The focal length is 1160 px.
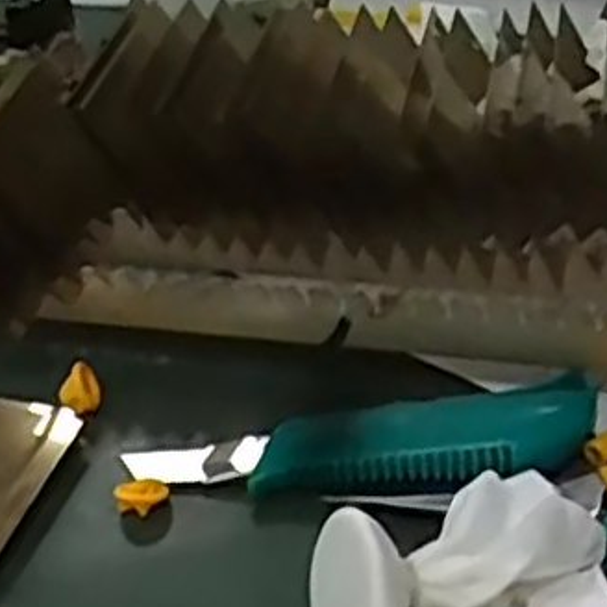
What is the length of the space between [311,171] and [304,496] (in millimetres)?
126

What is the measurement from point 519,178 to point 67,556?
22.6 cm

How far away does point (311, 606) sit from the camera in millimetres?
390

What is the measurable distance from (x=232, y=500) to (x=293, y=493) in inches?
0.91

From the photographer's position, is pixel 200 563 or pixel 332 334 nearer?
pixel 200 563

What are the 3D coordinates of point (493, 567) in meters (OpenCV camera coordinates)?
(0.059, 0.082, 0.366)

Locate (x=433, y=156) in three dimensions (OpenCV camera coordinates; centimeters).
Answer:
(4.8, -5.4, 43.5)

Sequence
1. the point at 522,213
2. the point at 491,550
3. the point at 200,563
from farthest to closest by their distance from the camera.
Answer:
the point at 522,213, the point at 200,563, the point at 491,550

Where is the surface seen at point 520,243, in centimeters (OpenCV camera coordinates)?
(8.5, -2.4, 46.5)

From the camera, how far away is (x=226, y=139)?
44.1 centimetres

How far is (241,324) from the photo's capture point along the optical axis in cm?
47.1

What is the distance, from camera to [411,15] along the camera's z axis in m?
0.683

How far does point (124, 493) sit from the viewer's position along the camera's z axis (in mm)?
429

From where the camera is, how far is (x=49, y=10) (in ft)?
2.102

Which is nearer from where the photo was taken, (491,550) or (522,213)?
(491,550)

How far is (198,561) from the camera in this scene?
41.7cm

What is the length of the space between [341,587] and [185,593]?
64mm

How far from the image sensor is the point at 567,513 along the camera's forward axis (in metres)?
0.398

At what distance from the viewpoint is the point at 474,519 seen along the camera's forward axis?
39.8 cm

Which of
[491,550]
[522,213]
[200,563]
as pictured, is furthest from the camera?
[522,213]

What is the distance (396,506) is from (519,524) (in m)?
0.051

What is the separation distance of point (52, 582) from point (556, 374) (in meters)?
0.206
